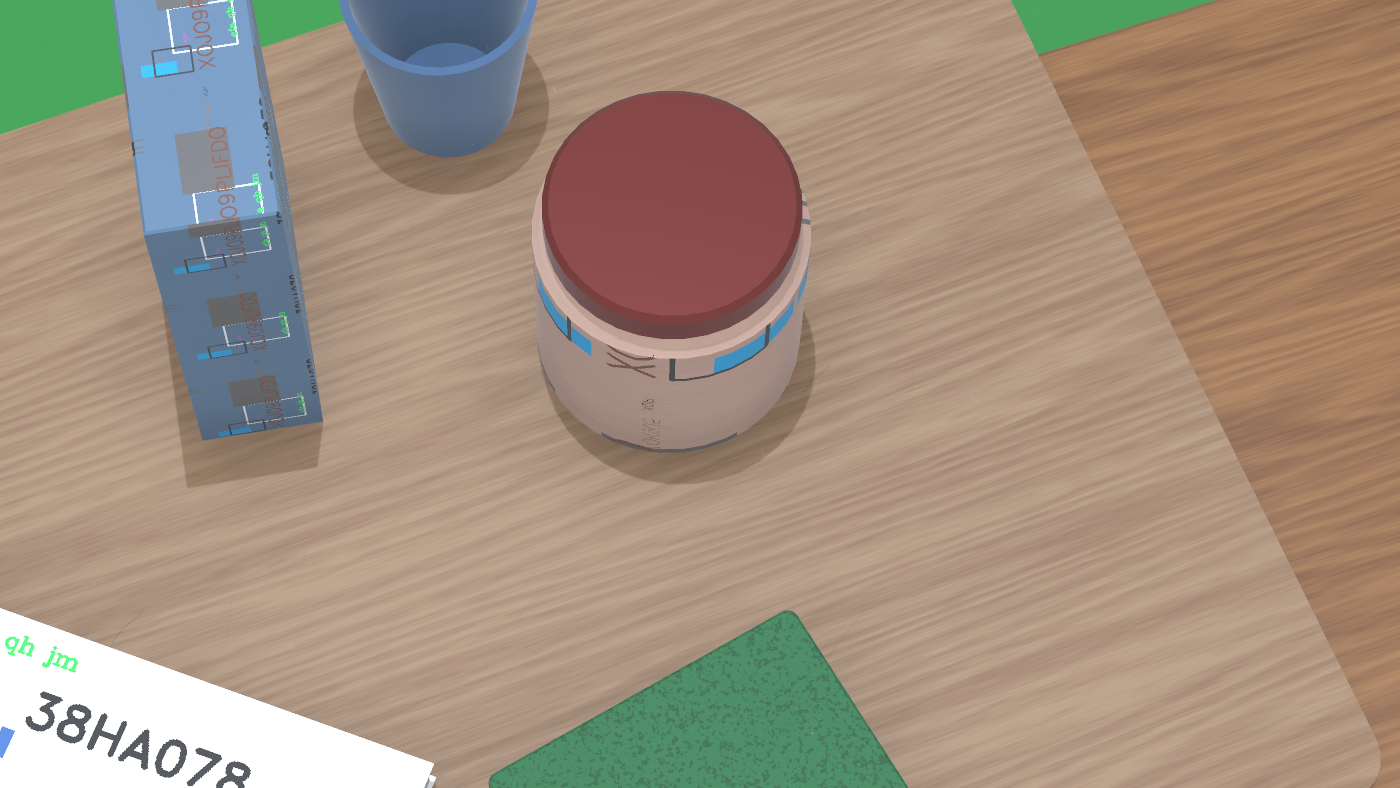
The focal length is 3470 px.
**Question:** If I'm looking through this camera, how far away is the box at 218,211? Use cm. Round it.
**Answer:** 101

**Question:** Distance between the cup at 450,94 and the jar at 670,271 please
Use cm. Round it.
**Answer:** 12

**Question:** Give me the depth of the jar at 670,271. Use cm. Round it.
**Answer:** 107

**Question:** Compute the norm of the vector from pixel 247,726 to the box at 218,211. Use cm. Round it.
**Answer:** 18

**Question:** distance from camera to the cup at 450,94? Use cm. Round it.
**Answer:** 114

**Question:** From the viewpoint of this shot, is pixel 247,726 under 60 cm away?
**Answer:** no

**Question:** Depth reading at pixel 637,209? Use cm. Round it.
**Answer:** 108

**Question:** Camera distance of pixel 1060,98? Use cm. Round it.
**Answer:** 121

